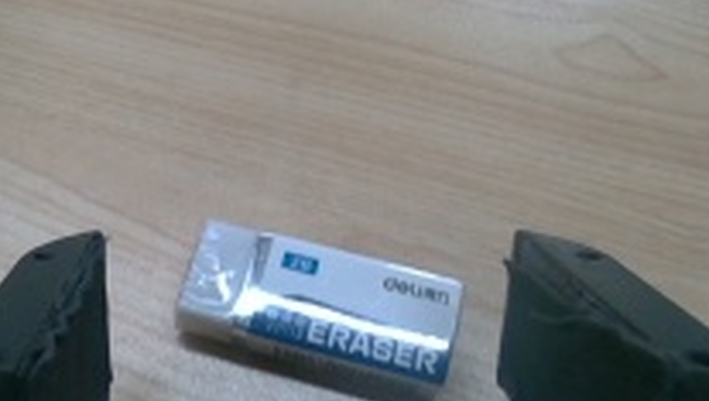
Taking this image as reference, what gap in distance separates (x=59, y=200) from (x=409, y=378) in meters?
0.070

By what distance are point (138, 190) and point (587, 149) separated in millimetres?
85

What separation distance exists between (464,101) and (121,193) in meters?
0.069

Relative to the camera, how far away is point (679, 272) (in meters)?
0.139

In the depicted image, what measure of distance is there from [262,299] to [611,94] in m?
0.084

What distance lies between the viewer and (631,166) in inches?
5.87

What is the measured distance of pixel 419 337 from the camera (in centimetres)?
11.5

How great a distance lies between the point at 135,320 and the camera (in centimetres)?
12.2

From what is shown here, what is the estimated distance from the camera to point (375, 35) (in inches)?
6.20

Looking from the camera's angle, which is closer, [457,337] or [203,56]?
[457,337]

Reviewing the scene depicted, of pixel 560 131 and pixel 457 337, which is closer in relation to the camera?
pixel 457 337

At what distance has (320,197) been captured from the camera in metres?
0.138

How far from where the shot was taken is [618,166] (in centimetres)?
14.9

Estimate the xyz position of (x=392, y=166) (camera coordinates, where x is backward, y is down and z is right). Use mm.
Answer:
(-143, -6, 6)

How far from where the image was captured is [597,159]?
14.9 centimetres

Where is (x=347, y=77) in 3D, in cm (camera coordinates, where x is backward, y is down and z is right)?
(-15.2, -2.4, -0.2)

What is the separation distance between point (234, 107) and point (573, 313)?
0.083 metres

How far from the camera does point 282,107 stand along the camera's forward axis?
0.146m

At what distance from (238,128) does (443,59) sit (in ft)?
0.146

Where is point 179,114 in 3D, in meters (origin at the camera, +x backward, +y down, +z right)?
(-0.143, -0.017, -0.034)

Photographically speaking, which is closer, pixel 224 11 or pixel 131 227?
pixel 131 227
